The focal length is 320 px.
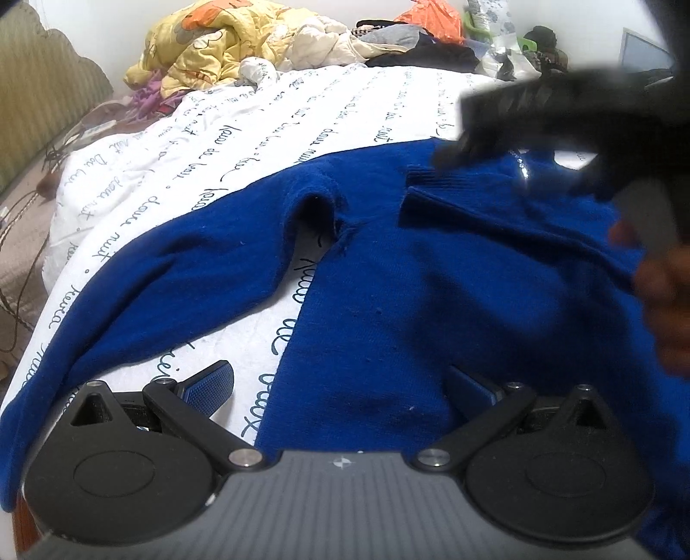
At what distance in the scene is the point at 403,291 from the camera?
0.18 metres

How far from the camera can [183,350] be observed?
0.17 meters

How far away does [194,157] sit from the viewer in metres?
0.34

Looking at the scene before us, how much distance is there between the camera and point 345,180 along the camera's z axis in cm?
26.0

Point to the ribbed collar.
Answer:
(436,189)

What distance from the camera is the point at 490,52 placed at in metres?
0.63

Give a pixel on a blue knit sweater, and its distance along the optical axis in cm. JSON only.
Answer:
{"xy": [431, 275], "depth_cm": 18.9}

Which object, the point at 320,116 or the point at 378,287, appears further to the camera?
the point at 320,116

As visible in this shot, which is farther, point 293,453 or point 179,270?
point 179,270

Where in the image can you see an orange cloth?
(431, 17)

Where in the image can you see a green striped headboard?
(39, 99)

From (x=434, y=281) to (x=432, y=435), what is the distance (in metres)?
0.09

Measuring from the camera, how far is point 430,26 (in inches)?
41.21

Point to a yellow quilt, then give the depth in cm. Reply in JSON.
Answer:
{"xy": [202, 47], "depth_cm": 57.8}

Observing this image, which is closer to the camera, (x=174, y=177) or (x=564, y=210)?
(x=564, y=210)

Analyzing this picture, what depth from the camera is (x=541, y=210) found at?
22.0cm

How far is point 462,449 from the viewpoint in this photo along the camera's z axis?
62 mm

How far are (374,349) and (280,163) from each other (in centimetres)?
22.6

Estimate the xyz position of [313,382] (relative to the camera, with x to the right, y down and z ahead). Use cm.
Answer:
(-1.3, 4.5, 15.0)

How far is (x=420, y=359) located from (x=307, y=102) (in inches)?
17.21

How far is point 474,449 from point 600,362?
5.63 inches

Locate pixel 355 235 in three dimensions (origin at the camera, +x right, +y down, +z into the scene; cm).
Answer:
(1.1, -3.6, 21.6)
